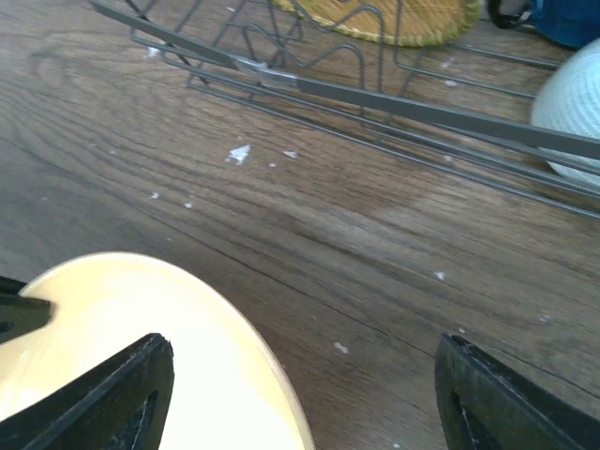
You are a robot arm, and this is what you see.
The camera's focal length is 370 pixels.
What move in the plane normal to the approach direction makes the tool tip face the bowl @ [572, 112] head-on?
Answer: 15.0 centimetres right and 4.3 centimetres up, then it's aligned.
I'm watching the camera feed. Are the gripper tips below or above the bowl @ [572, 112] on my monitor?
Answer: The gripper tips appear below the bowl @ [572, 112] in the frame.
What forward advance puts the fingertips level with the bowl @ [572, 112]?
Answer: I'd say 14.0 centimetres.
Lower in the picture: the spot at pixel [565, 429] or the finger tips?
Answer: In the picture, the spot at pixel [565, 429] appears lower than the finger tips.
